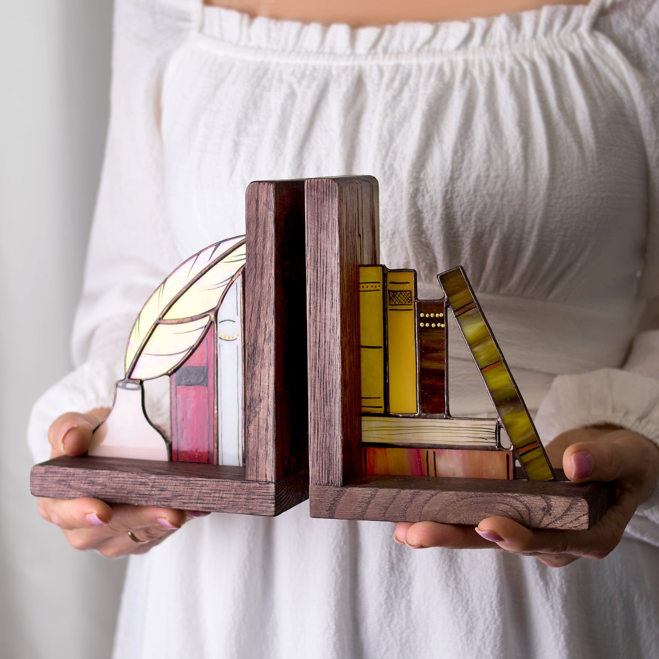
1. How far back from the lens is the wooden bookend base near (464, 500)? Answer in centimeters. Number only.
63.5
2. How far back from the lens is point (397, 419)? Answer in centimeters. Number only.
68.9
3. Range to point (287, 452)? Answer in centimeters. Number only.
69.4
